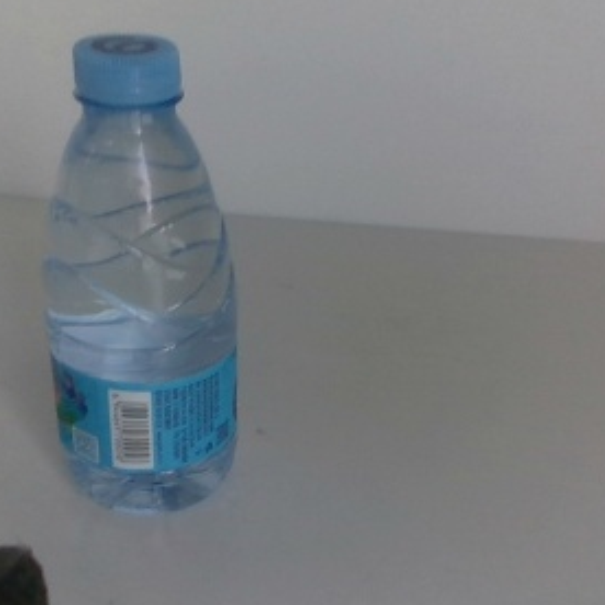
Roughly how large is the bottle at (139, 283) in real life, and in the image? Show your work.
Actual size ≈ 16.6 cm
Edge pixels: (125, 36), (152, 511)
Apparent size = sqrt((152 - 125)^2 + (511 - 36)^2) = 476 px
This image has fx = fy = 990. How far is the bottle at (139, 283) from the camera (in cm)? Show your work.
Distance = focal length * actual size / apparent size = 990 * 16.6 / 476 = 34.5 cm
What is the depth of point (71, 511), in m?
0.367
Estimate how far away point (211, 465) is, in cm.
37.0
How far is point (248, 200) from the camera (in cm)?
61.0
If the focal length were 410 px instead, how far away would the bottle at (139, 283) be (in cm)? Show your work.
Distance = focal length * actual size / apparent size = 410 * 16.6 / 476 = 14.3 cm
